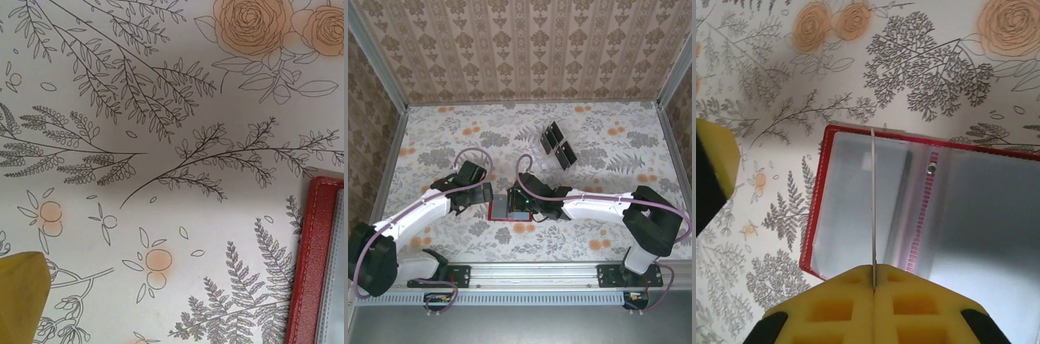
(1) Relative to my fingertips, how far to the side is the card holder at [309, 262], in inches? Use signs: + is right.
Solution: 2.0
(2) How far is the card holder at [309, 262] from where the picture was taken, in inches?
Solution: 6.1
